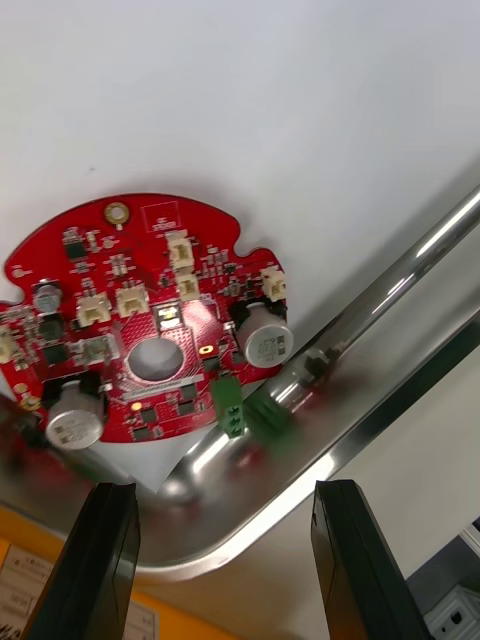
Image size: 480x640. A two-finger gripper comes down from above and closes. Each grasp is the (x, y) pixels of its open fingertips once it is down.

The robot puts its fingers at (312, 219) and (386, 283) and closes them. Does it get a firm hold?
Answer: No

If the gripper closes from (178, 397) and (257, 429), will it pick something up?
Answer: No

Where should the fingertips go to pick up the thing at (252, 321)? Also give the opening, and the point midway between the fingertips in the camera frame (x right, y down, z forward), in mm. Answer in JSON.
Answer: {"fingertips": [[220, 286], [305, 336]], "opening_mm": 37, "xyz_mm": [11, 1, 125]}

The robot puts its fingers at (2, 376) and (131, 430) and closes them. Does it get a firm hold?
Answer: Yes

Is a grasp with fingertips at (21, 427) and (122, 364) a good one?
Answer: Yes

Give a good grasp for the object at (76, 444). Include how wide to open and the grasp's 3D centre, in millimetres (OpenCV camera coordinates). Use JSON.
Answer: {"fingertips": [[1, 397], [141, 403]], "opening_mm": 41, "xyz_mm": [-49, 29, 124]}

